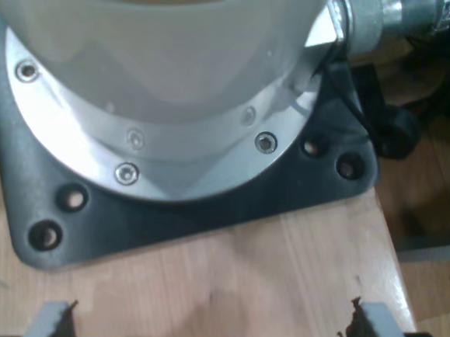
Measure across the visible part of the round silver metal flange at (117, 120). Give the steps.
Actual span ≈ 10.1 cm
Edges: (17, 105), (289, 146)
Apparent span = sqrt((289 - 17)^2 + (146 - 105)^2) = 275 px
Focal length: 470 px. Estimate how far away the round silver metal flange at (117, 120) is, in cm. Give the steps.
Depth = focal length * actual span / apparent span = 470 * 10.1 / 275 = 17.3 cm
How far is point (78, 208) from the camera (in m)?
0.180
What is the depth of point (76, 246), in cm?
17.7
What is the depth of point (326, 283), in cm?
18.7
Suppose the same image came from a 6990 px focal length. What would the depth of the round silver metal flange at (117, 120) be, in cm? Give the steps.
Depth = focal length * actual span / apparent span = 6990 * 10.1 / 275 = 256.7 cm
